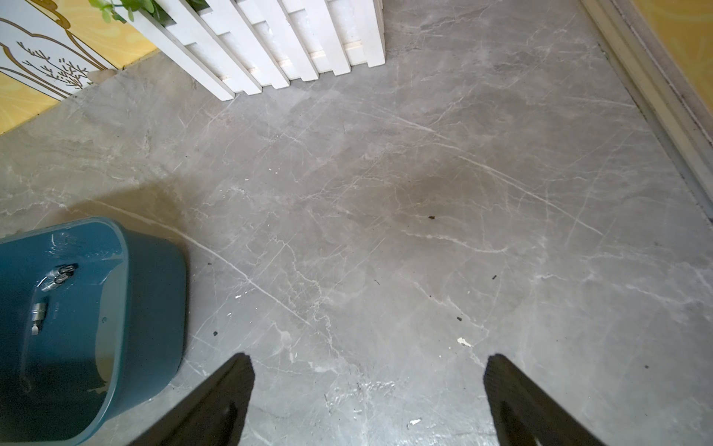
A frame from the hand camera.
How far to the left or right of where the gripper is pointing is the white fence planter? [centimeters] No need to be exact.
11 centimeters left.
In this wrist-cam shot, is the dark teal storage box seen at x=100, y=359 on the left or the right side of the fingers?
Left.
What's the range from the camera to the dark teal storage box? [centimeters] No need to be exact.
27 centimeters.
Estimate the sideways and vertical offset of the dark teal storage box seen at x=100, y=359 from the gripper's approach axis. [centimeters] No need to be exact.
28 centimeters left, 15 centimeters down.
